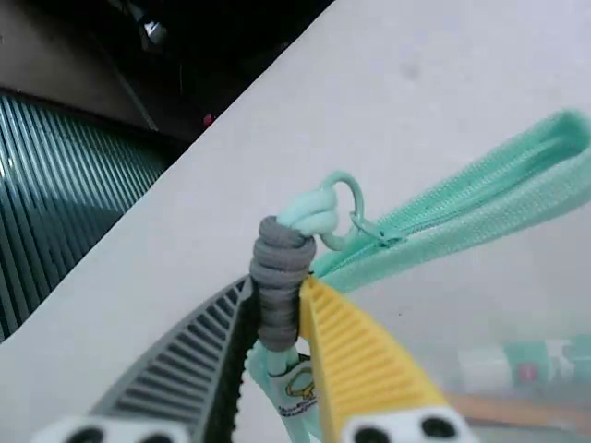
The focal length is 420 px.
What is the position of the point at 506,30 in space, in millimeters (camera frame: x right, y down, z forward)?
(155, -141, 309)

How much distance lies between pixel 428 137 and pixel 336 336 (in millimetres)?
254

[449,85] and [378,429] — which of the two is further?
[449,85]

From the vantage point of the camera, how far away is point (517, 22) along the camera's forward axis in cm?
30.6

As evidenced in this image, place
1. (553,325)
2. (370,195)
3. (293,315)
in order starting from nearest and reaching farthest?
1. (293,315)
2. (553,325)
3. (370,195)

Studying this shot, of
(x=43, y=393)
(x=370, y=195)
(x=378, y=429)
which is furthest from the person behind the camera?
(x=43, y=393)

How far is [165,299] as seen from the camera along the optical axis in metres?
0.404

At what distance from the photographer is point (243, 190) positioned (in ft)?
1.270

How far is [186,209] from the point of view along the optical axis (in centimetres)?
41.3

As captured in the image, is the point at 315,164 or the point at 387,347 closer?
the point at 387,347

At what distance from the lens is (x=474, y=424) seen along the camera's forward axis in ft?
0.830

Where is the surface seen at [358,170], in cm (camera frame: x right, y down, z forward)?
(5.1, -4.3, 34.0)

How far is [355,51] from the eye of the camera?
14.20 inches

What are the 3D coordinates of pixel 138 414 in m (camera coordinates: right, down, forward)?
(-0.030, 0.037, 0.081)

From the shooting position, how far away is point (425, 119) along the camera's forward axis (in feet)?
1.062

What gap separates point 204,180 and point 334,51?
6.72 inches

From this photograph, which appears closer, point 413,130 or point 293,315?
point 293,315

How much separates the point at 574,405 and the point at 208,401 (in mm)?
240

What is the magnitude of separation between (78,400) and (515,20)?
1.709 feet

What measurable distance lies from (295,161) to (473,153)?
0.144 meters

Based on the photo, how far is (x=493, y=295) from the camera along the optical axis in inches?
11.13

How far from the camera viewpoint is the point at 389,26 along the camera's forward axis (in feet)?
1.149

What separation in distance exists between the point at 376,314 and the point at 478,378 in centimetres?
7.9
